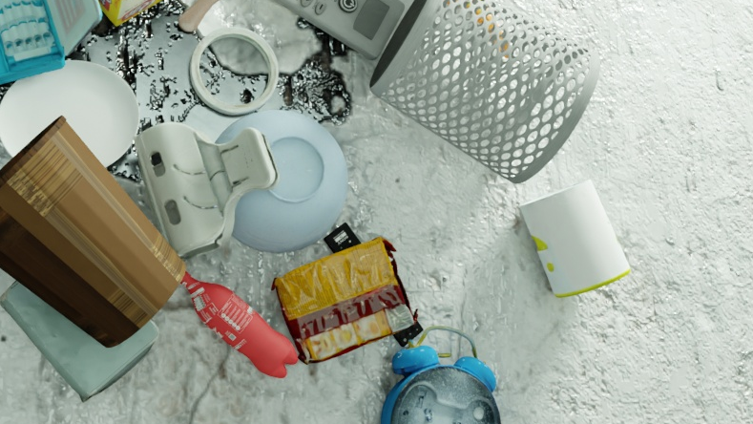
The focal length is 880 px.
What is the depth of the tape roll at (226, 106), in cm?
91.7
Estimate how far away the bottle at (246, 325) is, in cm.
85.7
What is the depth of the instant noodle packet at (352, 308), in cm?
88.2
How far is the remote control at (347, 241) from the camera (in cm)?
91.4
